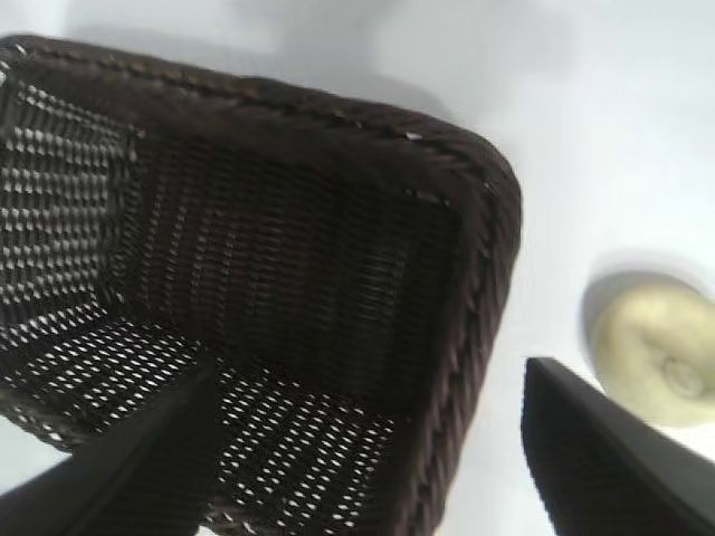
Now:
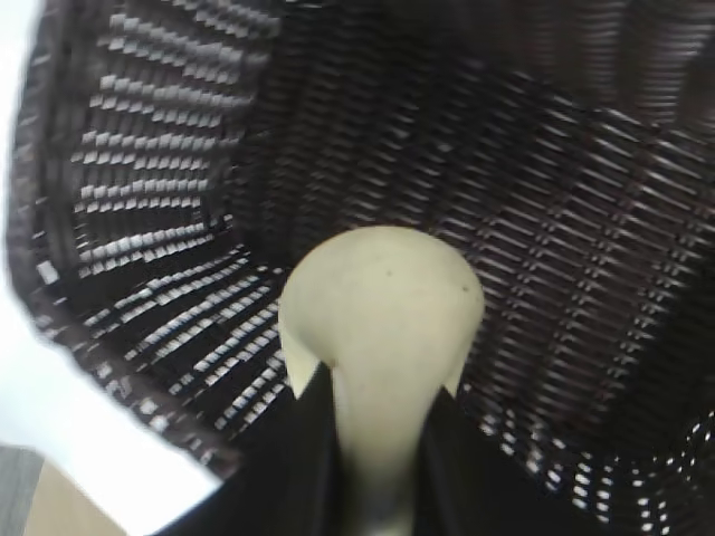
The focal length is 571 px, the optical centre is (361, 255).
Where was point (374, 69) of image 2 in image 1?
[196, 173]
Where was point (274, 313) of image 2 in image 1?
[148, 356]
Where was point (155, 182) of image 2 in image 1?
[53, 277]
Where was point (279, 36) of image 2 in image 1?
[135, 161]
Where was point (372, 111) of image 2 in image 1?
[199, 200]
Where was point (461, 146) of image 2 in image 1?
[259, 214]
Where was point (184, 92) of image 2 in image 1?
[66, 210]
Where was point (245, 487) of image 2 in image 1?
on the gripper
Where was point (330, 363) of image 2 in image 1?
moved
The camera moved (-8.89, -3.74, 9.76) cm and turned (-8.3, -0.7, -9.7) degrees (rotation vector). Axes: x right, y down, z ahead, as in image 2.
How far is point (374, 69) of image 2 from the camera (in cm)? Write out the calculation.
Same point in image 1: (196, 173)
Lens distortion: small
Corrected for the turn = (196, 173) rotated by (8.3, 0.7, 9.7) degrees = (222, 60)
Shift in x = 222 - 374 = -152 px
Pixels from centre = 222 - 361 = -139 px
Depth = (focal length × move right - pixels from centre × move ahead) / shift = (571 × (-8.89) - (-139) × 9.76) / (-152) = (-5076.19 - (-1356.64)) / (-152) = -3719.55 / (-152) = 24.5 cm
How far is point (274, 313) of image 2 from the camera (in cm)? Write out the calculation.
Same point in image 1: (148, 356)
Lens distortion: small
Corrected for the turn = (148, 356) rotated by (8.3, 0.7, 9.7) degrees = (151, 236)
Shift in x = 151 - 274 = -123 px
Pixels from centre = 151 - 361 = -210 px
Depth = (focal length × move right - pixels from centre × move ahead) / shift = (571 × (-8.89) - (-210) × 9.76) / (-123) = (-5076.19 - (-2049.6)) / (-123) = -3026.59 / (-123) = 24.6 cm
